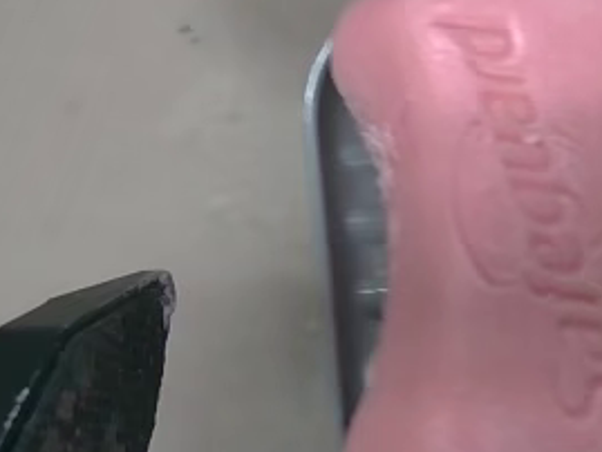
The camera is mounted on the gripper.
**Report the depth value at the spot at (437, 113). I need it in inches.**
4.2 in from the camera.

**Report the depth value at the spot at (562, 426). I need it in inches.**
3.5 in from the camera.

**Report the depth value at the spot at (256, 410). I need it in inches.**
4.7 in from the camera.

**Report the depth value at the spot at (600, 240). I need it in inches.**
3.8 in from the camera.

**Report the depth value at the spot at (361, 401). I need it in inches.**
4.1 in from the camera.

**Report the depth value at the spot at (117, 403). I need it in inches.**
3.3 in from the camera.

